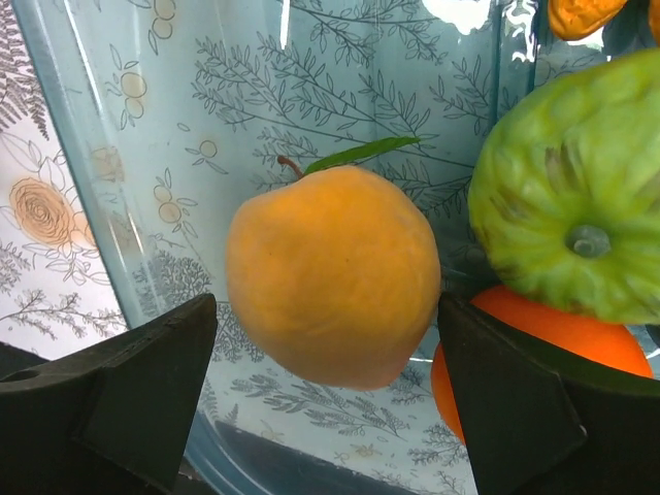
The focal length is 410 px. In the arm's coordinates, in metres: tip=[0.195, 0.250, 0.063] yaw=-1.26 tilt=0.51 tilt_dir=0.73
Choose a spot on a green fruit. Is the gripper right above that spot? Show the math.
Green fruit: pixel (564, 193)
Going straight down, the gripper lands at: (326, 304)
Gap right in the picture ≈ 0.063 m
Gap up in the picture ≈ 0.052 m
Picture right, in the arm's axes = (cos(yaw), sin(yaw)) = (cos(-1.26), sin(-1.26)) = (0.306, -0.952)
Picture up, in the arm's axes = (-sin(yaw), cos(yaw)) = (0.952, 0.306)
Move = gap right × picture right + gap up × picture up = 0.063 × (0.306, -0.952) + 0.052 × (0.952, 0.306) = (0.069, -0.044) m
New position = tip + move = (0.195, 0.250) + (0.069, -0.044) = (0.264, 0.206) m
Distance to move = √(0.069² + (-0.044)²) = 0.082 m
Lined up (within 0.02 m)? 0.082 ≥ 0.02, so no
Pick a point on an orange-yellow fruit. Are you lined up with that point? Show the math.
Orange-yellow fruit: pixel (333, 262)
Going straight down, the gripper lands at: (326, 304)
Gap right in the picture ≈ 0.008 m
Gap up in the picture ≈ 0.027 m
Picture right, in the arm's axes = (cos(yaw), sin(yaw)) = (cos(-1.26), sin(-1.26)) = (0.306, -0.952)
Picture up, in the arm's axes = (-sin(yaw), cos(yaw)) = (0.952, 0.306)
Move = gap right × picture right + gap up × picture up = 0.008 × (0.306, -0.952) + 0.027 × (0.952, 0.306) = (0.028, 0.001) m
New position = tip + move = (0.195, 0.250) + (0.028, 0.001) = (0.223, 0.251) m
Distance to move = √(0.028² + 0.001²) = 0.028 m
Lined up (within 0.02 m)? 0.028 ≥ 0.02, so no
